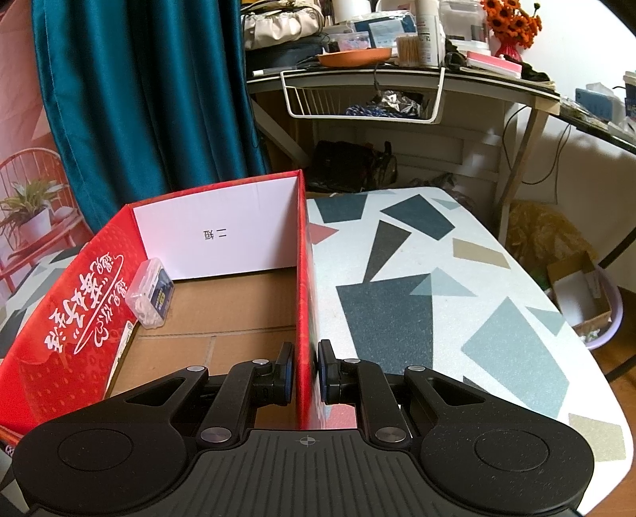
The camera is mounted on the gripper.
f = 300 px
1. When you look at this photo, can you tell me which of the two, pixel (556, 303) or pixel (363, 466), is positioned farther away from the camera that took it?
Pixel (556, 303)
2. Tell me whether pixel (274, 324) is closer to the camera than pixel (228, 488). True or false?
False
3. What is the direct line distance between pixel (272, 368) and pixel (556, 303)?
Approx. 795mm
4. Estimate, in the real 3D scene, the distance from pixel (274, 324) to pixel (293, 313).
Approx. 23mm
